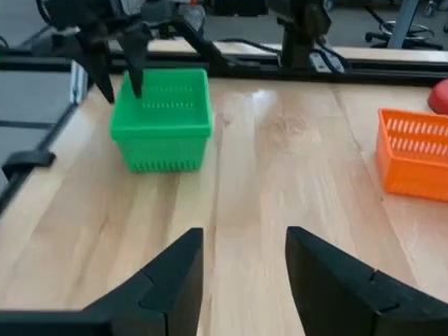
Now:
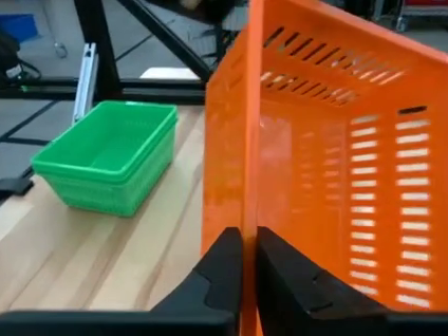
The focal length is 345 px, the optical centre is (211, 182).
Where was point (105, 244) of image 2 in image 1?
[155, 205]
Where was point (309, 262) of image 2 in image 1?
on the gripper
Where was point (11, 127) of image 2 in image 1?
out of view
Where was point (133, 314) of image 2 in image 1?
on the gripper
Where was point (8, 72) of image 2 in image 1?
out of view
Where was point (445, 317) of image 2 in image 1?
on the gripper
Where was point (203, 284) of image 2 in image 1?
on the gripper
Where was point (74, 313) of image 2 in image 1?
on the gripper
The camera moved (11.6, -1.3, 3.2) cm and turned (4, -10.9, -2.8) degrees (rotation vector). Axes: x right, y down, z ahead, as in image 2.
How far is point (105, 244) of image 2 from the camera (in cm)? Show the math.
Match in image 1: (155, 205)
Lens distortion: small
With the camera's turn undone = (155, 205) rotated by (-4, 10.9, 2.8) degrees = (219, 228)
Disparity in x = 219 - 105 = 114 px
Pixels from centre = 219 - 211 = 8 px
Depth = (focal length * move right - pixels from centre * move ahead) / disparity = (345 * 11.6 - 8 * 3.2) / 114 = (4002 - 25.6) / 114 = 3976.4 / 114 = 34.9 cm
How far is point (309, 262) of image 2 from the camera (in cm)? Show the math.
Match in image 1: it moves with the camera, so can't triangulate
Depth by eye: about 7.9 cm
